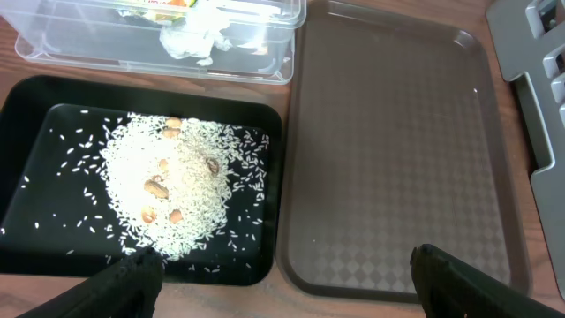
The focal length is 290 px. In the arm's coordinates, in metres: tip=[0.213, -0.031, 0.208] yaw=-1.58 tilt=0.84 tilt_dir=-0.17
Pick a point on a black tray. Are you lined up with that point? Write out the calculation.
Black tray: pixel (33, 247)
Spot straight below the gripper: (245, 267)
Error right in the picture ~ -0.201 m
Error up in the picture ~ 0.016 m
Picture right, in the arm's axes = (cos(yaw), sin(yaw)) = (cos(-1.58), sin(-1.58)) = (-0.009, -1.000)
Picture up, in the arm's axes = (-sin(yaw), cos(yaw)) = (1.000, -0.009)
Move = error right * picture right + error up * picture up = -0.201 * (-0.009, -1.000) + 0.016 * (1.000, -0.009) = (0.018, 0.201) m
Target = tip + move = (0.213, -0.031) + (0.018, 0.201) = (0.231, 0.170) m
Distance to move = sqrt(0.018**2 + 0.201**2) = 0.202 m
Lined up (within 0.02 m)? 0.202 >= 0.02, so no
